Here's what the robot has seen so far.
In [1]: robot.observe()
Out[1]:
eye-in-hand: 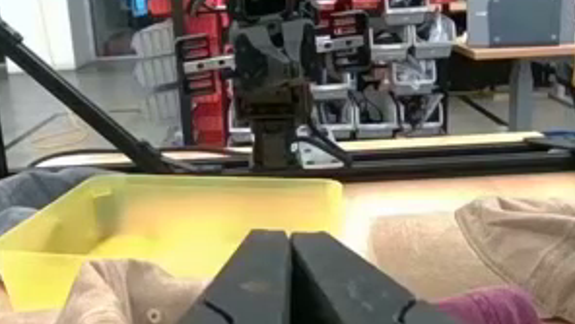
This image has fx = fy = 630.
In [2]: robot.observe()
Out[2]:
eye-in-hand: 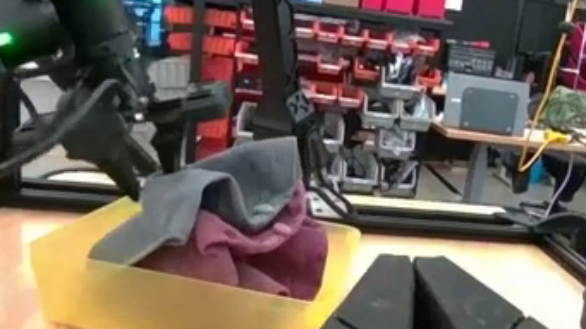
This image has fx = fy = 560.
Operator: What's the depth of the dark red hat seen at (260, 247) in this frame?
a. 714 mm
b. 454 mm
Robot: b
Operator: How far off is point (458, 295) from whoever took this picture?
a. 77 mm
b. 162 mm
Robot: a
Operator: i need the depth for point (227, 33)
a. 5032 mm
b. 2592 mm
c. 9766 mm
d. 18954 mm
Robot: b
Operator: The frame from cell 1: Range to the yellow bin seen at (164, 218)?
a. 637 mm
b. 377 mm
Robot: a
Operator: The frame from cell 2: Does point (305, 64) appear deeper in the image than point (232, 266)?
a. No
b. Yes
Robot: b
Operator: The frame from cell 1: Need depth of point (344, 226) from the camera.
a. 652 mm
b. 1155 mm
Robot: a
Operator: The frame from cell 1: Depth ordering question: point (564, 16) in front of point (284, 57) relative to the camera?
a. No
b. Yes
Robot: a
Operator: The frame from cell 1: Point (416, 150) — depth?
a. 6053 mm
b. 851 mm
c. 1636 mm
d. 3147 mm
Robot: b
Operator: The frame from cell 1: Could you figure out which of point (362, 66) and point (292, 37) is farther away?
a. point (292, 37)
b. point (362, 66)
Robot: b
